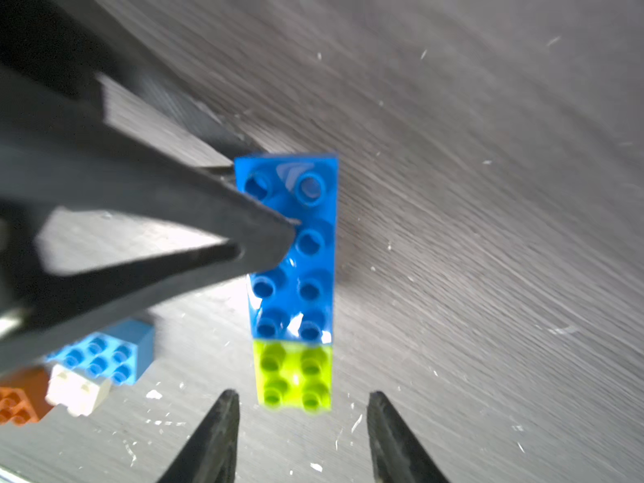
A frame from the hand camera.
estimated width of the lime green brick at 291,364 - 30 millimetres
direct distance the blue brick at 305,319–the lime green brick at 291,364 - 20 millimetres
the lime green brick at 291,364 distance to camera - 106 millimetres
